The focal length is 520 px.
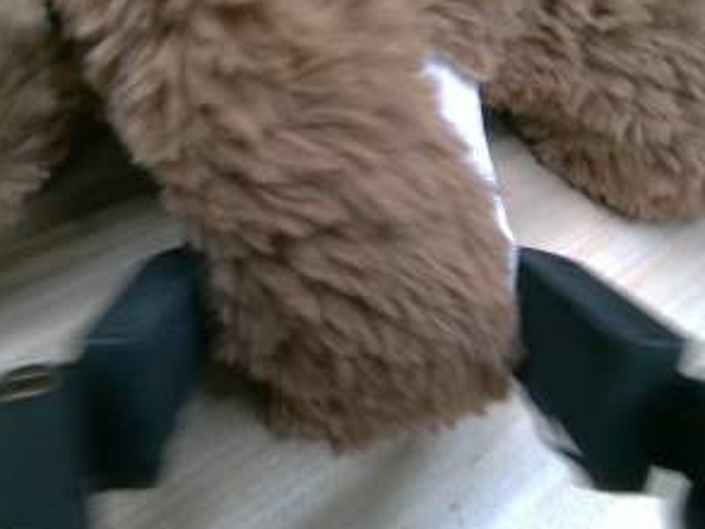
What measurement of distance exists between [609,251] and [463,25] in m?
0.09

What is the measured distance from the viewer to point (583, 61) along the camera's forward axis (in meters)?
0.14

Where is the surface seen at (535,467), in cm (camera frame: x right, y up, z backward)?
(4.1, -4.6, -12.2)

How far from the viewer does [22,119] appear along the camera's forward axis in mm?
87

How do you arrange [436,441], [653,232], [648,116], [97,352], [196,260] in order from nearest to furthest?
1. [97,352]
2. [196,260]
3. [436,441]
4. [648,116]
5. [653,232]

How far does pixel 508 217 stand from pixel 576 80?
1.66 inches

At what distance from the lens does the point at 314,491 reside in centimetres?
10.7

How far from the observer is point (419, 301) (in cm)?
7.9

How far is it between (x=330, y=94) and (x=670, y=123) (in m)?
0.12

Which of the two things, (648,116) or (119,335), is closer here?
(119,335)

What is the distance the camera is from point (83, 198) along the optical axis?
131 millimetres

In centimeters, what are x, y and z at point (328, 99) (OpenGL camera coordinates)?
(-0.4, 2.4, -7.6)

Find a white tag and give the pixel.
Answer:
[467, 123]

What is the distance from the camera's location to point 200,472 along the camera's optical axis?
0.340 ft

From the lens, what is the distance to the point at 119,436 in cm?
6.7

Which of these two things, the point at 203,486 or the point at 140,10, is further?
the point at 203,486

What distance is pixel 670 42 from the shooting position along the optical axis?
5.49 inches

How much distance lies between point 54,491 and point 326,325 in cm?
4.1
